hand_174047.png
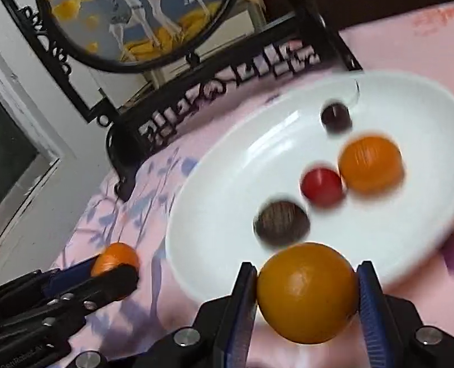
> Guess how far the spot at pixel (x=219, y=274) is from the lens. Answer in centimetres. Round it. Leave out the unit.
25
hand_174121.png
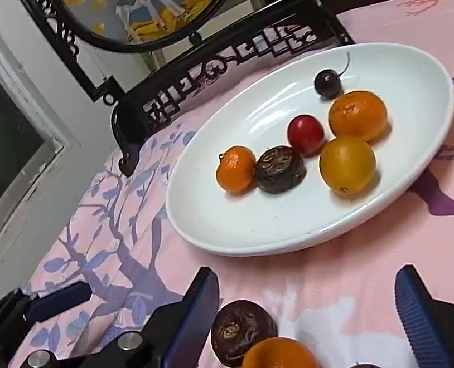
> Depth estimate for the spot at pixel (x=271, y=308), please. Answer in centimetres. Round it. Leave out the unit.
20
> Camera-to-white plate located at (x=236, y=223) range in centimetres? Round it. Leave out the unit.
26
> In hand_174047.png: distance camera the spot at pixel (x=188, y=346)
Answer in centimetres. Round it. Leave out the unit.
7
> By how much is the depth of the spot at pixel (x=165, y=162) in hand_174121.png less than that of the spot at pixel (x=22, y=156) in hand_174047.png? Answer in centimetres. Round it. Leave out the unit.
80
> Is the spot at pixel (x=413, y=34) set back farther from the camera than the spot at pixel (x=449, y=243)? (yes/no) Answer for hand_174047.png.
yes
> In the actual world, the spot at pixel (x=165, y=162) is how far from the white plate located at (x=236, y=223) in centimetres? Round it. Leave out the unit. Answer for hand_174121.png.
22
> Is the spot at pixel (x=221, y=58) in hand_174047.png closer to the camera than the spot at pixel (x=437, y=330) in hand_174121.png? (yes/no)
no
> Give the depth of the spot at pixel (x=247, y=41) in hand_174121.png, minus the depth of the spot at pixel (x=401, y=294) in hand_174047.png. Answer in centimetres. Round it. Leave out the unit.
29
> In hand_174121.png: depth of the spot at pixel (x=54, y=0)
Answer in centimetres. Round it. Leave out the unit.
42
